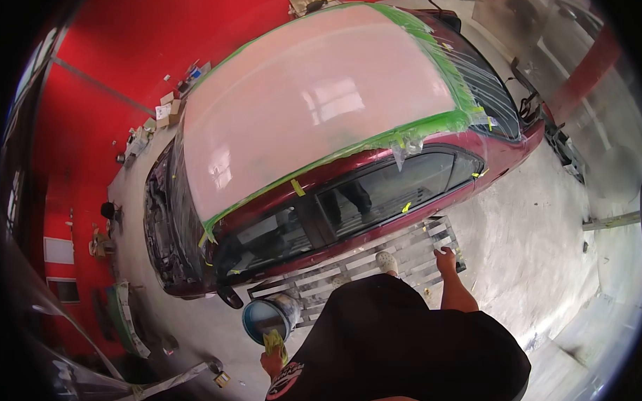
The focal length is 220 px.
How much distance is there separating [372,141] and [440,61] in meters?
0.595

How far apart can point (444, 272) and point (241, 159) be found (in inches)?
40.53

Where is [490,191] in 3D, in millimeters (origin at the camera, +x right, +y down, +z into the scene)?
(1907, -118, 1883)

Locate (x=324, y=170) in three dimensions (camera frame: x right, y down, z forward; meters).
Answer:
(0.015, -0.110, 0.803)

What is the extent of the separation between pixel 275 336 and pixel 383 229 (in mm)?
973

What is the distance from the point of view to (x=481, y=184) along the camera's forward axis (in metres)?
1.063

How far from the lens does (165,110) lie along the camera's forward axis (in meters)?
3.297

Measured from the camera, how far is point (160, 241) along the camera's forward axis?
1956 millimetres

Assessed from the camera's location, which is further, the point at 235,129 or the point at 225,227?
the point at 235,129

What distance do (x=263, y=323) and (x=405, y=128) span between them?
137.0cm

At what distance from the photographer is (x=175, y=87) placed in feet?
10.093

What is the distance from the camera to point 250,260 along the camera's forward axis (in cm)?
162.4

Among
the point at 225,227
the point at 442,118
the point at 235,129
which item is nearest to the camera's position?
the point at 442,118

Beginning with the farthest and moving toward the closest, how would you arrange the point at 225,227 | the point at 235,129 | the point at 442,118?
the point at 235,129
the point at 225,227
the point at 442,118

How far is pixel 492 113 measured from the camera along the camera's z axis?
787mm

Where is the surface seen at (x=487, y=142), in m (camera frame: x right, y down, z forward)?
(0.820, -0.293, 0.808)

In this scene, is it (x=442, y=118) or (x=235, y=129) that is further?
(x=235, y=129)

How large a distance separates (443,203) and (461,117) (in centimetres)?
61.2

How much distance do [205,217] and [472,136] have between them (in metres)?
1.512

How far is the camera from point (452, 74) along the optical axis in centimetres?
75.0

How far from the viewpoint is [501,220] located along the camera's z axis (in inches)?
71.27

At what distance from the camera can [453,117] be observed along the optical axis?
2.316 feet
